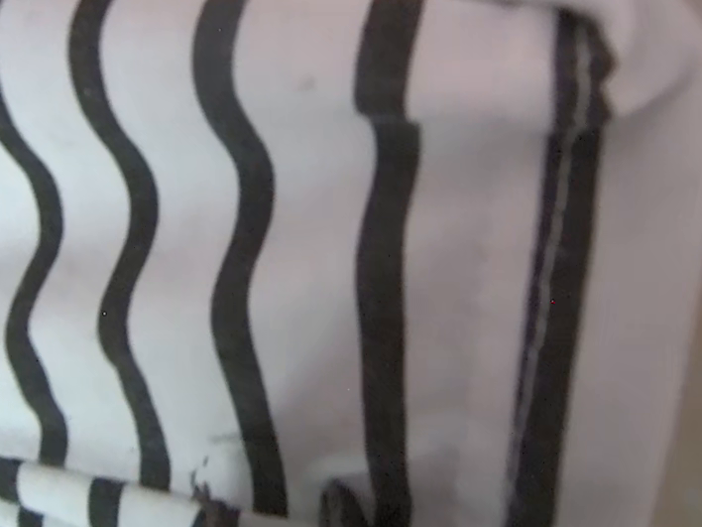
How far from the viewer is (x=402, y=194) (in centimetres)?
8.8

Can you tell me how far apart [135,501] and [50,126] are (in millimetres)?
61

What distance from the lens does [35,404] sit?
11.4 centimetres

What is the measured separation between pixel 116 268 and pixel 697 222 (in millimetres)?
78

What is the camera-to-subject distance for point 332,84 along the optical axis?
84 mm

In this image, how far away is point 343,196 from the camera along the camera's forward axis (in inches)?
3.56

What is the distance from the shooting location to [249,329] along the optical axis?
0.101m

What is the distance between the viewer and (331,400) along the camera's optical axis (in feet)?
0.333

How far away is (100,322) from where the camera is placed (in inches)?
4.16

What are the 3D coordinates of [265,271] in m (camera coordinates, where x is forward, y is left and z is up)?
(0.097, 0.013, 0.000)

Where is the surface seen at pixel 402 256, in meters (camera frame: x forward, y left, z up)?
(0.091, -0.006, 0.002)

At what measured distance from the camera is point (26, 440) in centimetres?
11.7

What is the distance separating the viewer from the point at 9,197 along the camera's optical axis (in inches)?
3.95

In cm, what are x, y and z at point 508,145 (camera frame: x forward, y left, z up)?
(8.2, -1.8, 1.4)
